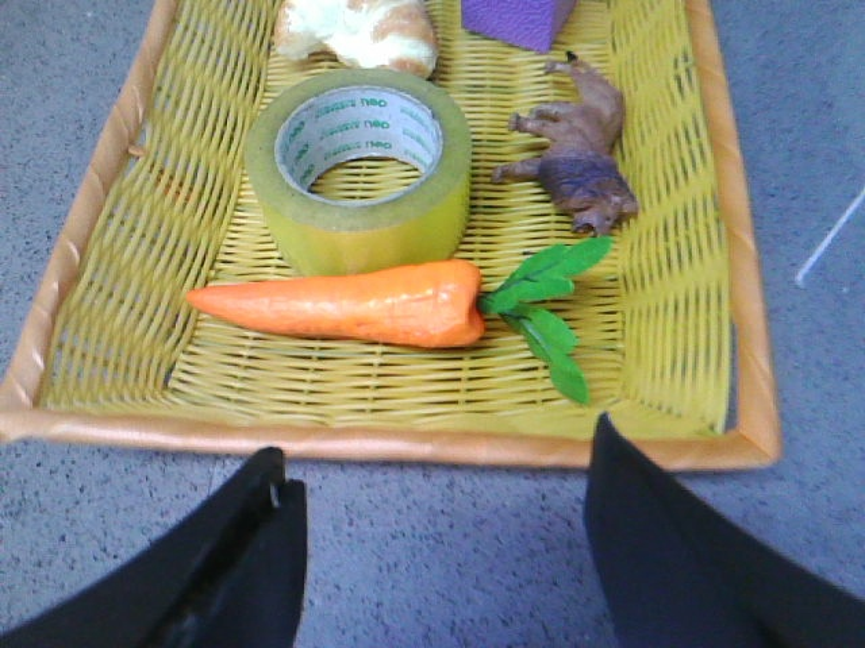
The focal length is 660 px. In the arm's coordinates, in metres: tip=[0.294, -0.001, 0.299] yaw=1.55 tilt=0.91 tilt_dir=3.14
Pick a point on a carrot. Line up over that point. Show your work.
Carrot: pixel (422, 304)
Spot straight below the gripper: (453, 626)
Offset right in the image ≈ -0.011 m
Offset up in the image ≈ 0.121 m
Image right, in the arm's axes = (cos(yaw), sin(yaw)) = (cos(1.55), sin(1.55)) = (0.021, 1.000)
Image up, in the arm's axes = (-sin(yaw), cos(yaw)) = (-1.000, 0.021)
Move = offset right × image right + offset up × image up = -0.011 × (0.021, 1.000) + 0.121 × (-1.000, 0.021) = (-0.121, -0.008) m
Target = tip + move = (0.294, -0.001) + (-0.121, -0.008) = (0.173, -0.009) m
Distance to move = √((-0.121)² + (-0.008)²) = 0.121 m
Already lined up (within 0.02 m)? 0.121 ≥ 0.02, so no
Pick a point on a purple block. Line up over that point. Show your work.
Purple block: pixel (523, 23)
Spot straight below the gripper: (453, 626)
Offset right in the image ≈ 0.051 m
Offset up in the image ≈ 0.325 m
Image right, in the arm's axes = (cos(yaw), sin(yaw)) = (cos(1.55), sin(1.55)) = (0.021, 1.000)
Image up, in the arm's axes = (-sin(yaw), cos(yaw)) = (-1.000, 0.021)
Move = offset right × image right + offset up × image up = 0.051 × (0.021, 1.000) + 0.325 × (-1.000, 0.021) = (-0.324, 0.058) m
Target = tip + move = (0.294, -0.001) + (-0.324, 0.058) = (-0.030, 0.057) m
Distance to move = √((-0.324)² + 0.058²) = 0.329 m
Already lined up (within 0.02 m)? 0.329 ≥ 0.02, so no
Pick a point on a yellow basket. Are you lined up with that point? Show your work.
Yellow basket: pixel (115, 365)
Spot straight below the gripper: (453, 626)
Offset right in the image ≈ -0.141 m
Offset up in the image ≈ 0.097 m
Image right, in the arm's axes = (cos(yaw), sin(yaw)) = (cos(1.55), sin(1.55)) = (0.021, 1.000)
Image up, in the arm's axes = (-sin(yaw), cos(yaw)) = (-1.000, 0.021)
Move = offset right × image right + offset up × image up = -0.141 × (0.021, 1.000) + 0.097 × (-1.000, 0.021) = (-0.100, -0.139) m
Target = tip + move = (0.294, -0.001) + (-0.100, -0.139) = (0.194, -0.140) m
Distance to move = √((-0.100)² + (-0.139)²) = 0.171 m
Lined up (within 0.02 m)? 0.171 ≥ 0.02, so no
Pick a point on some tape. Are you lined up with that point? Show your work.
Tape: pixel (343, 115)
Spot straight below the gripper: (453, 626)
Offset right in the image ≈ -0.051 m
Offset up in the image ≈ 0.240 m
Image right, in the arm's axes = (cos(yaw), sin(yaw)) = (cos(1.55), sin(1.55)) = (0.021, 1.000)
Image up, in the arm's axes = (-sin(yaw), cos(yaw)) = (-1.000, 0.021)
Move = offset right × image right + offset up × image up = -0.051 × (0.021, 1.000) + 0.240 × (-1.000, 0.021) = (-0.241, -0.046) m
Target = tip + move = (0.294, -0.001) + (-0.241, -0.046) = (0.053, -0.047) m
Distance to move = √((-0.241)² + (-0.046)²) = 0.245 m
Lined up (within 0.02 m)? 0.245 ≥ 0.02, so no
